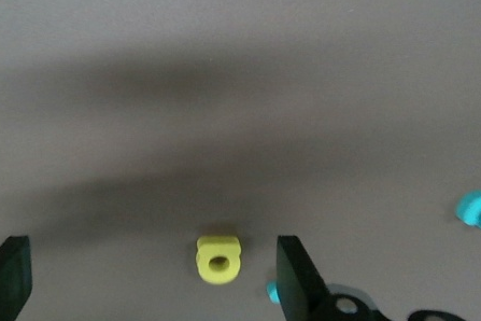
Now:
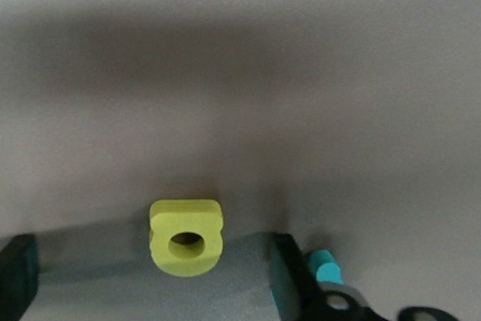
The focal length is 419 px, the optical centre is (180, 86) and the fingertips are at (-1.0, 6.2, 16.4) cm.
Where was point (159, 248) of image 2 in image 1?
[203, 266]
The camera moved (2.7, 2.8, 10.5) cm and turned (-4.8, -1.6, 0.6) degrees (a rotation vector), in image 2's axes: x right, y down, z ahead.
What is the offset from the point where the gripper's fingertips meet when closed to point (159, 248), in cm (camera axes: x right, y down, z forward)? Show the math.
In image 1: (203, 266)
Lens distortion: small
Corrected for the turn = (203, 266) rotated by (4.8, 1.6, -0.6) degrees = (216, 226)
Parallax in x = 216 − 159 = 57 px
Pixels from centre = 216 − 180 = 36 px
Depth = (focal length × move right − pixels from centre × move ahead) / parallax = (419 × 2.7 − 36 × 10.5) / 57 = (1131.3 − 378) / 57 = 753.3 / 57 = 13.2 cm
Right of the camera = (x − centre x) × depth / focal length = (159 − 180) × 13.2 / 419 = -0.7 cm
Down from the camera = (y − centre y) × depth / focal length = (248 − 86) × 13.2 / 419 = 5.1 cm
From the fingertips = (right, down, depth) − fingertips = (-0.7, 5.1, 13.2) − (-1.0, 6.2, 16.4) = (0.3, -1.1, -3.2) cm
Between the fingers? maybe
